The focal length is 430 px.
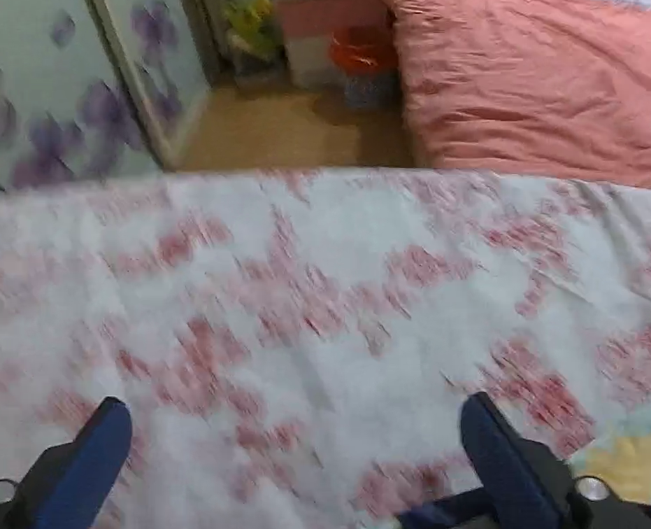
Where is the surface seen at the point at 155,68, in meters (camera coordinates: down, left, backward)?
(-0.735, 0.612, -1.386)

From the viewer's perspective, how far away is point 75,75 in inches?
38.56

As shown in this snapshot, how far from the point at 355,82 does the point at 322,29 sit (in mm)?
319

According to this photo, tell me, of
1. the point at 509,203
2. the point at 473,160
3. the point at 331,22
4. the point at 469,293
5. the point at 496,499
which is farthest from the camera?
the point at 331,22

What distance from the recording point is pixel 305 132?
5.130 feet

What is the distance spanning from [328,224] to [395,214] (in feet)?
0.101

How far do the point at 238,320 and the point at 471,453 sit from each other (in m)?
0.099

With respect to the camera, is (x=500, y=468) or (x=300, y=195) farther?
(x=300, y=195)

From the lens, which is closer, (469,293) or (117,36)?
(469,293)

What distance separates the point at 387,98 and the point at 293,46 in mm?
487

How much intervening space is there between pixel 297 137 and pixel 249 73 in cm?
59.3

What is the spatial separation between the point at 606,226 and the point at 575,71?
900 mm

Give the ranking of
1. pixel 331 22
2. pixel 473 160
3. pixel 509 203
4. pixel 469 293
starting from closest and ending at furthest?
pixel 469 293, pixel 509 203, pixel 473 160, pixel 331 22

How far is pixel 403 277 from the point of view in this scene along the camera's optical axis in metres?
0.169

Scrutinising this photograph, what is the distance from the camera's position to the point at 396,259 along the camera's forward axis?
0.175 meters

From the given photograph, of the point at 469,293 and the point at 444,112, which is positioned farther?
the point at 444,112

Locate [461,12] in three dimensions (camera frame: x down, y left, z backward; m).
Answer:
(-0.730, -0.401, -1.051)

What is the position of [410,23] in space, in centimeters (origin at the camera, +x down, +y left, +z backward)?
(-68.9, -25.0, -107.9)

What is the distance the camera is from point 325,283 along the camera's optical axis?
0.171 m

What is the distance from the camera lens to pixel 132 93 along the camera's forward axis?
1256 mm

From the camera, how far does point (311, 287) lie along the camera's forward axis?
6.70 inches

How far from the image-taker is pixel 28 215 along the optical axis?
0.756 ft

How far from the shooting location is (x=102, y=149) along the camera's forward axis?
1.148 meters
